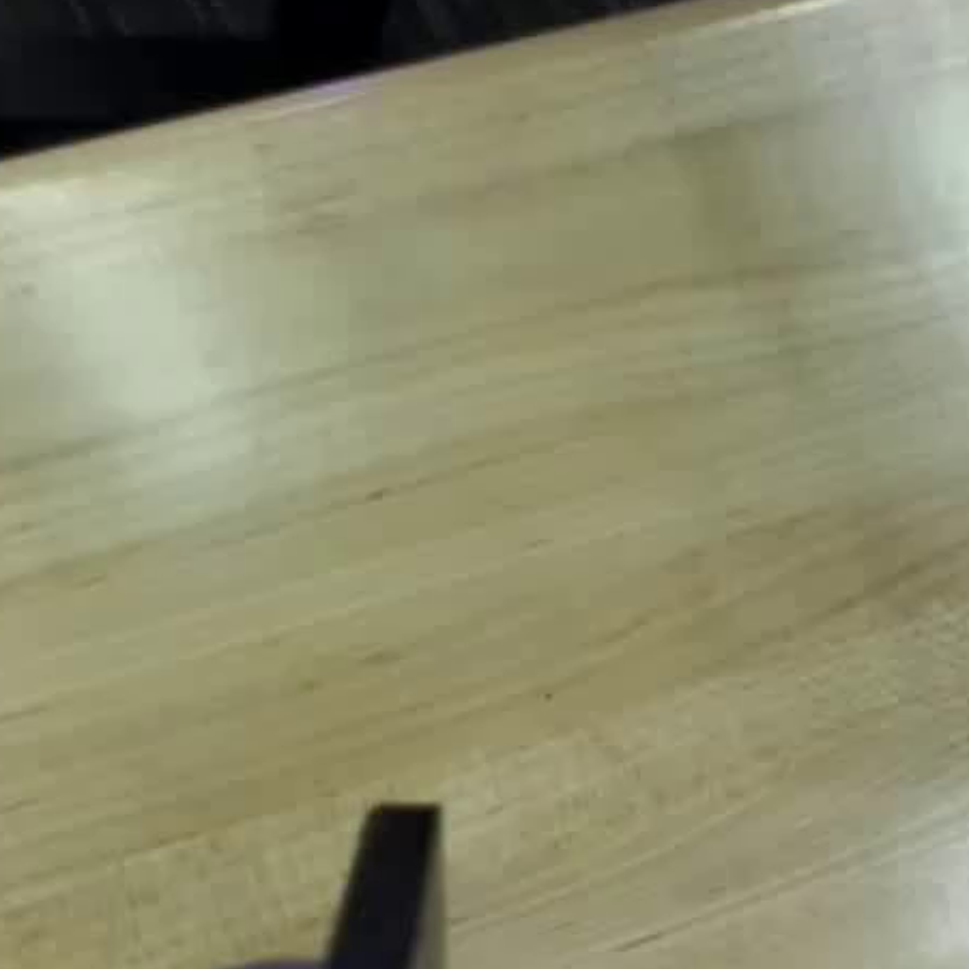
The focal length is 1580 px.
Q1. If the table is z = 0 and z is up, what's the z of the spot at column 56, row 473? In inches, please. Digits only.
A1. 0.0

